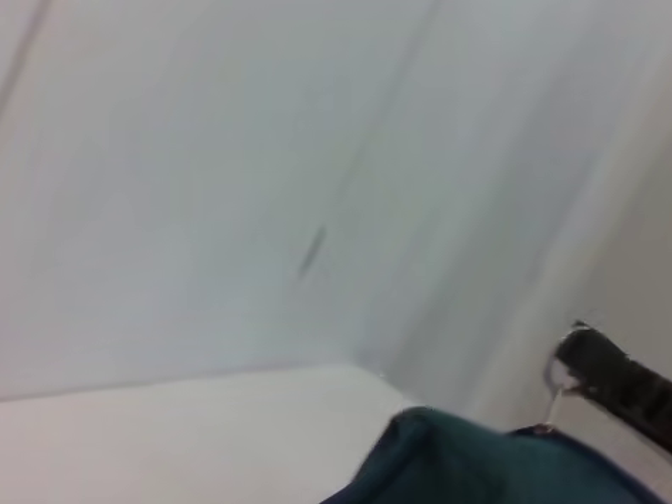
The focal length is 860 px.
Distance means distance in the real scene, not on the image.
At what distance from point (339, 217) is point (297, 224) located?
62mm

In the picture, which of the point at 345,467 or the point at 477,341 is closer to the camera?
the point at 345,467

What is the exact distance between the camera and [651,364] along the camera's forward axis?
1508 mm

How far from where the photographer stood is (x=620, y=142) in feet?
4.302

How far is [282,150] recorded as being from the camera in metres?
0.655

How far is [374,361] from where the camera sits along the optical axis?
1008 mm

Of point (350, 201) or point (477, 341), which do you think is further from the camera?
point (477, 341)

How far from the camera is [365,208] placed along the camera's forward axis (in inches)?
31.59

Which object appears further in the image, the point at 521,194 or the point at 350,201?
the point at 521,194

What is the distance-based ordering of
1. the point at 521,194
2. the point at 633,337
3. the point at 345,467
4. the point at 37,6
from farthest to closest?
the point at 633,337, the point at 521,194, the point at 345,467, the point at 37,6

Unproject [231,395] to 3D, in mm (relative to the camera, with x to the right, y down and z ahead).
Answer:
(-88, 121, 732)

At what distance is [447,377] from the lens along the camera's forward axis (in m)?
1.226

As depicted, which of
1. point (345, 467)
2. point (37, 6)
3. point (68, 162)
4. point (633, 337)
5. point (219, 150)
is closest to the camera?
point (37, 6)

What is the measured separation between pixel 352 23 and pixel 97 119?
8.95 inches

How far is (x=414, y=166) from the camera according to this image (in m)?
0.837

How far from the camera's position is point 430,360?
1.145 meters

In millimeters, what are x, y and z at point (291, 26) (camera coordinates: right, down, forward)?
(-31, -156, 589)

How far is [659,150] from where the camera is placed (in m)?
1.513

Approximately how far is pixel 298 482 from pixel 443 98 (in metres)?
0.379

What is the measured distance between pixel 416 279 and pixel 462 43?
0.973 feet

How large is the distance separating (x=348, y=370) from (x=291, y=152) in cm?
34.0

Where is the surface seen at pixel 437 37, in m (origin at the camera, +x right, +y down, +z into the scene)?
(0.088, -0.187, 0.746)

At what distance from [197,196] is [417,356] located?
0.562 metres
